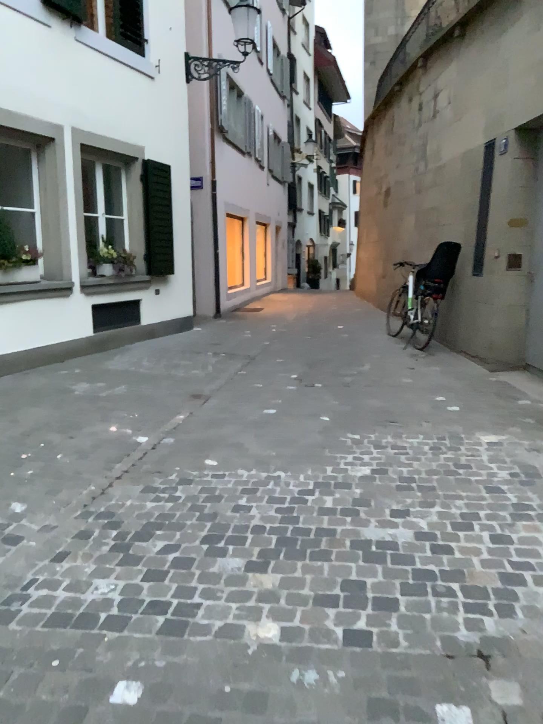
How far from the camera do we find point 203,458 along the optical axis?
3809mm

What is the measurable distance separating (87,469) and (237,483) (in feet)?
3.11

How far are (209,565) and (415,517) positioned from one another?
1.02 m

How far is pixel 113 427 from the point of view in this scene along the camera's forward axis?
14.5ft

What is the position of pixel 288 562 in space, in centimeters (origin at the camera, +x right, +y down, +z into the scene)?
(8, 87, 253)

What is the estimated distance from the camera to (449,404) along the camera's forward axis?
482 centimetres

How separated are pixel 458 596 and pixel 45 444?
2.85 metres

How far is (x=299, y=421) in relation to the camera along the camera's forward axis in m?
4.53

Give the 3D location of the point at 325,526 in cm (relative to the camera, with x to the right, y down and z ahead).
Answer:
(26, 81, 284)

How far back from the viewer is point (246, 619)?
2.16m

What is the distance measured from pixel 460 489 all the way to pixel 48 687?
7.12ft

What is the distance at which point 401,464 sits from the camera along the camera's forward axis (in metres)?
3.60

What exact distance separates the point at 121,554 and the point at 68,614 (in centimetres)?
44

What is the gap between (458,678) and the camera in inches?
71.9

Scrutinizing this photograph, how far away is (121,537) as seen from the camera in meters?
2.79

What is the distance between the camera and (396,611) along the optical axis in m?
2.17

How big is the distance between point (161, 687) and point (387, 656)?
715 mm

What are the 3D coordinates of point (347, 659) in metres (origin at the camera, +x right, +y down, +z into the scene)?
(0.25, 0.97, 1.93)
